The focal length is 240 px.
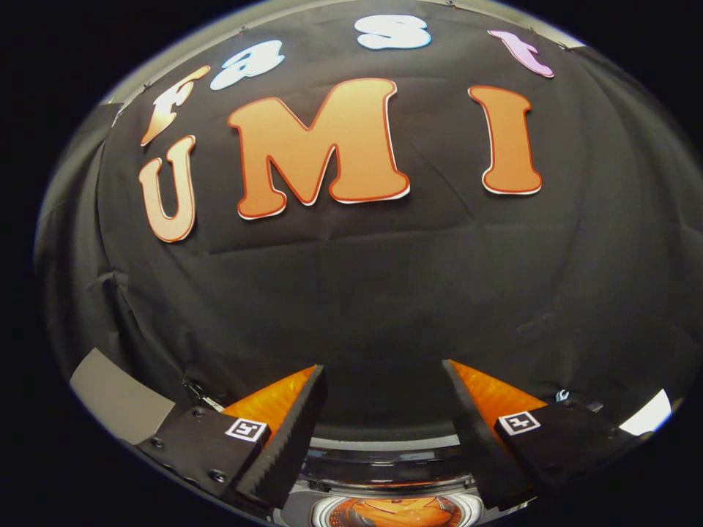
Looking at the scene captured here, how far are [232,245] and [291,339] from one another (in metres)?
0.317

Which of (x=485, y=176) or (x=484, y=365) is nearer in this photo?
(x=485, y=176)

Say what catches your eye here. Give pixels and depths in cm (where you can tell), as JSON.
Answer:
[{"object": "small square marker", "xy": [247, 430]}, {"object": "grey panel", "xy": [118, 398]}, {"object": "black cloth wall", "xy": [383, 293], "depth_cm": 50.9}, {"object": "washer", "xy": [387, 469]}]

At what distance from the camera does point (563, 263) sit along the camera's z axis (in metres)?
0.424

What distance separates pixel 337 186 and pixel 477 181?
0.934ft

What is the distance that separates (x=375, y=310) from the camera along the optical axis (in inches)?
20.76

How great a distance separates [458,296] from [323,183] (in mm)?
404

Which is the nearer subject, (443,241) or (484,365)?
(443,241)

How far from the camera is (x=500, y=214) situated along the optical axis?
1.363ft

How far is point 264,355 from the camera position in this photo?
25.20 inches

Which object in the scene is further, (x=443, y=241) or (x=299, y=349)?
(x=299, y=349)

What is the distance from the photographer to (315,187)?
44.6cm

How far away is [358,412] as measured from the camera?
0.691 meters

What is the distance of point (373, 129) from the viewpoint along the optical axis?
15.43 inches

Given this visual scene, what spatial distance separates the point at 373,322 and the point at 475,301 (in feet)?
0.815

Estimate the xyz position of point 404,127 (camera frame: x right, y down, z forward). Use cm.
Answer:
(9.4, -30.9, 38.3)

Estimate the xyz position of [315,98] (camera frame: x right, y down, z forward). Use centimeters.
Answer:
(-9.3, -40.5, 37.8)

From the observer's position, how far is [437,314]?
0.512 m
